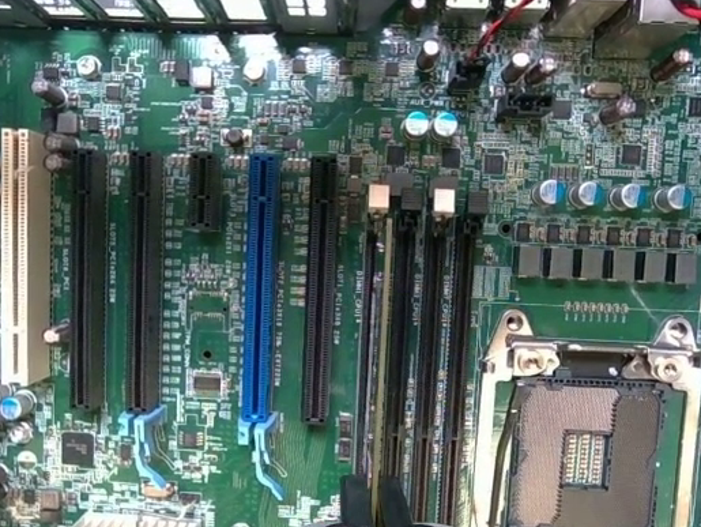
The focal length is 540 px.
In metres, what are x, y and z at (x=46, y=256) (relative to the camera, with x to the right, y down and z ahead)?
(-0.108, -0.002, 0.185)

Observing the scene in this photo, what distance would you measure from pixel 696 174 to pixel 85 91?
21.4cm

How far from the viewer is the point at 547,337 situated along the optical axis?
0.189 metres

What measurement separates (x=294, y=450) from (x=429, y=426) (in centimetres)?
4.9

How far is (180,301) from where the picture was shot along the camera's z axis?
0.622 feet

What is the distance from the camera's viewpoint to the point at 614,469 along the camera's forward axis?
18.9cm

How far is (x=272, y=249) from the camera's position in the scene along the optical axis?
0.182 m

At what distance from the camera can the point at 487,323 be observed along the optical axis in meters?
0.189

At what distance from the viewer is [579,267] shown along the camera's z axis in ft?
0.603

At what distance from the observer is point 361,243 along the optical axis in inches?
7.43

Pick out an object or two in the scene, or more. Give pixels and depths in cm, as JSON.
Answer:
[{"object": "ram", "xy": [376, 364], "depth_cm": 18.8}]

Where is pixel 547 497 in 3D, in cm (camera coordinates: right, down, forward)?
(7.0, 8.4, 18.9)

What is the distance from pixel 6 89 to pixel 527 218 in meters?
0.190

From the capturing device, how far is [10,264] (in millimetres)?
174

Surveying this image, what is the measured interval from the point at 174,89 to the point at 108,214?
0.050 meters
